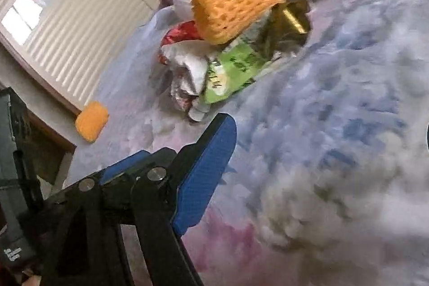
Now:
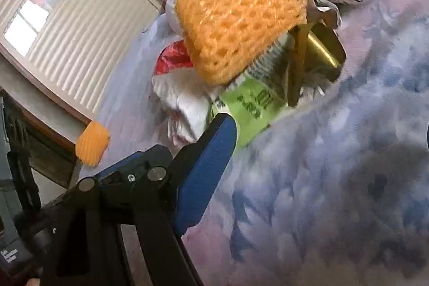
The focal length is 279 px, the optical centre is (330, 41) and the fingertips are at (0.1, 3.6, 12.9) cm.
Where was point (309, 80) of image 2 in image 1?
[285, 46]
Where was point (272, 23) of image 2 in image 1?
[260, 1]
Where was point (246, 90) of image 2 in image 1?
[237, 53]
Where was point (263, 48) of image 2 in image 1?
[252, 19]
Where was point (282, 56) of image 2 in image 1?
[265, 26]
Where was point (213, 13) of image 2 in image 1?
out of view
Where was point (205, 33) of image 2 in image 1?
[213, 3]
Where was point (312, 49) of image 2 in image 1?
[287, 20]
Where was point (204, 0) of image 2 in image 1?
out of view
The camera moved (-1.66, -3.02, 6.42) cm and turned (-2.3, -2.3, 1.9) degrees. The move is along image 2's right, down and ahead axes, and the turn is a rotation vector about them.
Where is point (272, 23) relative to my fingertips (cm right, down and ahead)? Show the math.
In image 1: (260, 1)
Lens distortion: small
Without the rotation = (260, 1) rotated by (2.3, 2.3, -1.9) degrees = (270, -8)
Parallax in y = -8 - 23 = -31 px
Pixels from centre = -8 - 41 = -49 px
Depth = (focal length · move down - pixels from centre · move ahead) / parallax = (279 · (-3.02) - (-49) · 6.42) / (-31) = (-842.58 - (-314.58)) / (-31) = -528 / (-31) = 17.0 cm
Right of the camera = (x - centre x) · depth / focal length = (272 - 330) · 17.0 / 279 = -3.5 cm
Down from the camera = (y - centre y) · depth / focal length = (23 - 41) · 17.0 / 279 = -1.1 cm
From the fingertips = (right, down, depth) - fingertips = (-3.5, -1.1, 17.0) - (0.1, 3.6, 12.9) = (-3.6, -4.7, 4.1) cm
Between the fingers? no
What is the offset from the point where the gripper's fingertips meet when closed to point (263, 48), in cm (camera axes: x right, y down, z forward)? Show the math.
In image 1: (252, 19)
Lens distortion: small
Without the rotation = (252, 19) rotated by (2.3, 2.3, -1.9) degrees = (263, 10)
Parallax in y = 10 - 48 = -38 px
Pixels from centre = 10 - 41 = -31 px
Depth = (focal length · move down - pixels from centre · move ahead) / parallax = (279 · (-3.02) - (-31) · 6.42) / (-38) = (-842.58 - (-199.02)) / (-38) = -643.56 / (-38) = 16.9 cm
Right of the camera ≈ -4.2 cm
Down from the camera ≈ 0.5 cm
From the fingertips = (right, down, depth) - fingertips = (-4.2, 0.5, 16.9) - (0.1, 3.6, 12.9) = (-4.3, -3.1, 4.0) cm
Between the fingers? no
